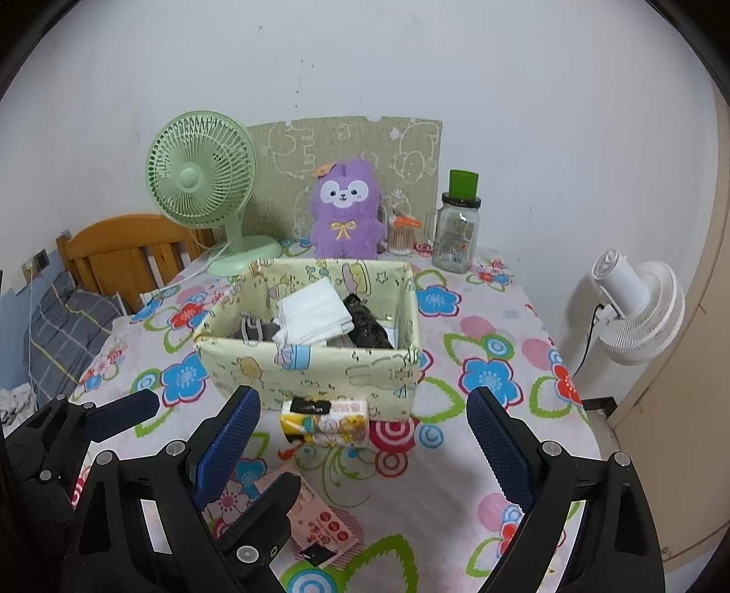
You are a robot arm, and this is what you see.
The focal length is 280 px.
- point [388, 315] distance from lens: 35.4 cm.
- point [352, 382] distance from lens: 22.0 cm.
- point [411, 432] distance from lens: 25.1 cm.
- point [593, 365] distance from lens: 81.0 cm.
- point [184, 489] distance from lens: 5.1 cm.
- point [255, 253] distance from lens: 54.0 cm.
